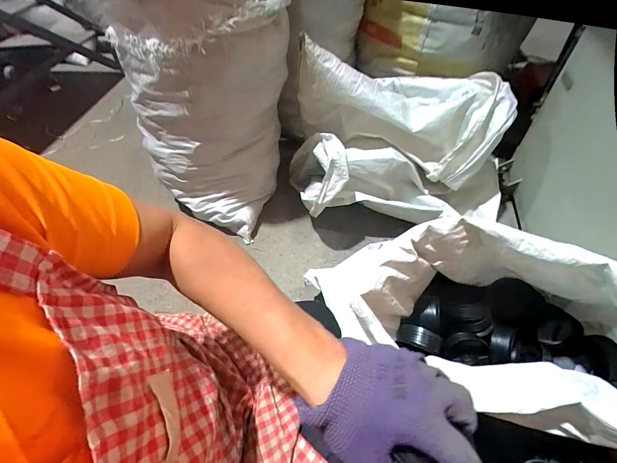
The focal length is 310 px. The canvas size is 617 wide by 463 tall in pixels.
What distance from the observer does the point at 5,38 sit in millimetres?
1472

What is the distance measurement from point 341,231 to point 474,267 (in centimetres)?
56.3

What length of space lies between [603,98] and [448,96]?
347 mm

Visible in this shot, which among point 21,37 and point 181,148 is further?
point 21,37

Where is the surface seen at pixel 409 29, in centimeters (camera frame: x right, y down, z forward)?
(33.4, -67.0, 102.2)

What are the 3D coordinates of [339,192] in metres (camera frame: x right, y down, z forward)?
(0.088, -0.112, 0.880)

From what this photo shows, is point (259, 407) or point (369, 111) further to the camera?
point (369, 111)

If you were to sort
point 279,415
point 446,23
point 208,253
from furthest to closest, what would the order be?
1. point 446,23
2. point 279,415
3. point 208,253

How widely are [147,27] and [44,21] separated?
1.654 metres

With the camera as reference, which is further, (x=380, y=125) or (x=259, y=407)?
(x=380, y=125)

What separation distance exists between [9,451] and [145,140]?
3.113 feet

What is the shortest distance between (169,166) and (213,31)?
416 millimetres

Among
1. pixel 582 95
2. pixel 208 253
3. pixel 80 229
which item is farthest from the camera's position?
pixel 582 95

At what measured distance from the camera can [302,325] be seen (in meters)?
0.252

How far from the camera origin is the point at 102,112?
4.700 ft

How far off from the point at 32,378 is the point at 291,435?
10.67 inches

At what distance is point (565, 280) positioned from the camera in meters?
0.429

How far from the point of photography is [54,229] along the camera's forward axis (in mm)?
199

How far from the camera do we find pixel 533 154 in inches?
37.96

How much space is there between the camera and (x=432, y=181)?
0.948 meters

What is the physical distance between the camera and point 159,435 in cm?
21.0

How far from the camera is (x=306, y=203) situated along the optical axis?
945mm

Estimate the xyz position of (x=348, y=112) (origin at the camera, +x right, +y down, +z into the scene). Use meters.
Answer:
(0.122, -0.358, 0.931)
